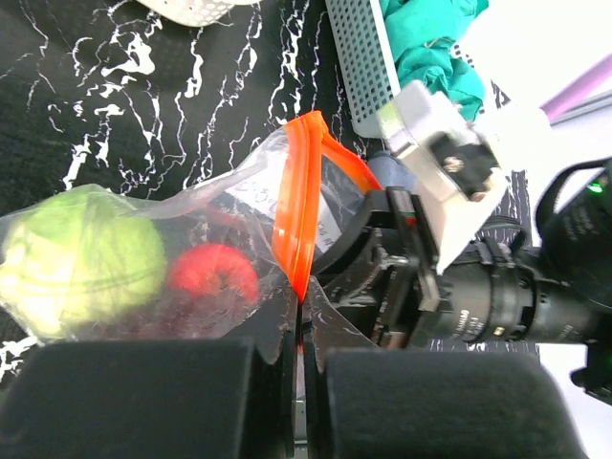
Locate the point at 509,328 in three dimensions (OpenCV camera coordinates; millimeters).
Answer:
(107, 50, 195)

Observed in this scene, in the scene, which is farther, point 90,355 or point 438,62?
point 438,62

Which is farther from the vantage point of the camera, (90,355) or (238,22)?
(238,22)

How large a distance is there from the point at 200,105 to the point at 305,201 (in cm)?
29.2

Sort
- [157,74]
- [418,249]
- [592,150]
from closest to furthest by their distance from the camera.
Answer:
[418,249] → [157,74] → [592,150]

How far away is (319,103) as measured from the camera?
0.49m

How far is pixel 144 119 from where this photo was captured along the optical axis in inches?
13.32

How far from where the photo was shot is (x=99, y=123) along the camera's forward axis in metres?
0.31

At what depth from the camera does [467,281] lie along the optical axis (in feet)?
0.63

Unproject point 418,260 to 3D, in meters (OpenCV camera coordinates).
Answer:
(0.050, 0.012, 0.168)

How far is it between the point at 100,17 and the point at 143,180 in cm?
15.0

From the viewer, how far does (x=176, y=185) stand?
347mm

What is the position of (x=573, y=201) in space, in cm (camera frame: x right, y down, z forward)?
(12.4, -1.5, 17.1)

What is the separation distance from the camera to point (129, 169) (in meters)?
0.32

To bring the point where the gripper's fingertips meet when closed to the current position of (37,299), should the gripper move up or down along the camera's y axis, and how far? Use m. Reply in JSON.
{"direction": "down", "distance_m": 0.023}

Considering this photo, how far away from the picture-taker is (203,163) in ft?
1.21

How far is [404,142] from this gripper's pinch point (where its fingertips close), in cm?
6.7

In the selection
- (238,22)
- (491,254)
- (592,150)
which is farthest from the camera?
(592,150)

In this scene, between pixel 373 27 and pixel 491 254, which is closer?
pixel 491 254

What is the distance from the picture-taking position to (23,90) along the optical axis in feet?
0.93

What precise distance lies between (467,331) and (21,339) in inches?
11.50

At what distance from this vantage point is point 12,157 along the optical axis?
272 mm

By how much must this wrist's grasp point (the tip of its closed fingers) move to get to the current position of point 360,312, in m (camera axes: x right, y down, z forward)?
(0.029, 0.021, 0.042)

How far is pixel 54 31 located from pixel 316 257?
0.952ft

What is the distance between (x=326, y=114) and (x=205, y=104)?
0.17 metres

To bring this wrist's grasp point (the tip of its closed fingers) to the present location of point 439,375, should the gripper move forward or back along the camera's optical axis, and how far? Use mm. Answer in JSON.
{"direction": "back", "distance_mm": 115}

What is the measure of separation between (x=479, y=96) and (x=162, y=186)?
0.38 metres
